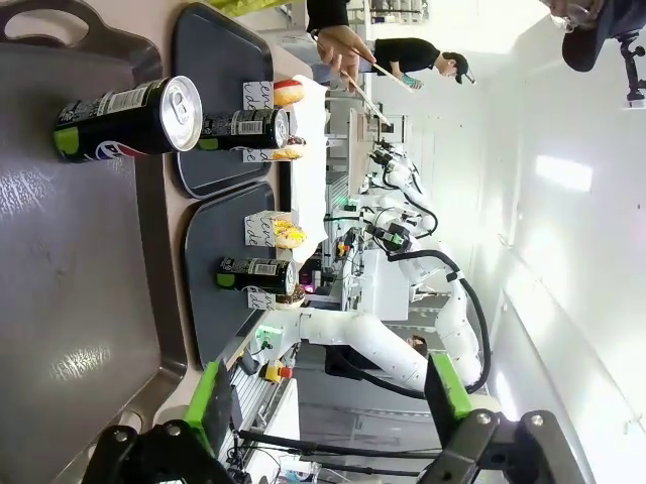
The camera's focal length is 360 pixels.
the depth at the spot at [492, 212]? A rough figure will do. roughly 4.1m
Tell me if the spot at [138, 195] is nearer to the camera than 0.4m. yes
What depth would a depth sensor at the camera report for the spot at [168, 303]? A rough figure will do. roughly 0.4m
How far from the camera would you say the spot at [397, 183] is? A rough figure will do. roughly 3.0m
